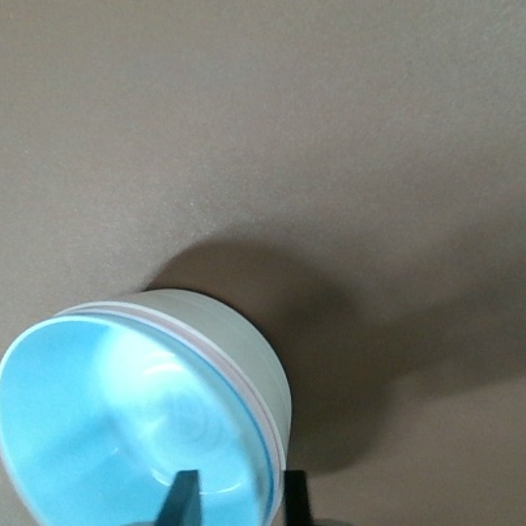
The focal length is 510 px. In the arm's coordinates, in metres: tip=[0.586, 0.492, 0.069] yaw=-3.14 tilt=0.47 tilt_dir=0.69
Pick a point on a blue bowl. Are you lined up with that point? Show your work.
Blue bowl: at (114, 418)
Going straight down, the gripper lands at: (290, 414)
Gap right in the picture ≈ -0.077 m
Gap up in the picture ≈ -0.011 m
Picture right, in the arm's axes = (cos(yaw), sin(yaw)) = (cos(-3.14), sin(-3.14)) = (-1.000, -0.002)
Picture up, in the arm's axes = (-sin(yaw), cos(yaw)) = (0.002, -1.000)
Move = gap right × picture right + gap up × picture up = -0.077 × (-1.000, -0.002) + (-0.011) × (0.002, -1.000) = (0.077, 0.011) m
New position = tip + move = (0.586, 0.492) + (0.077, 0.011) = (0.663, 0.503) m
Length of the move = √(0.077² + 0.011²) = 0.078 m
Lined up (within 0.02 m)? 0.078 ≥ 0.02, so no
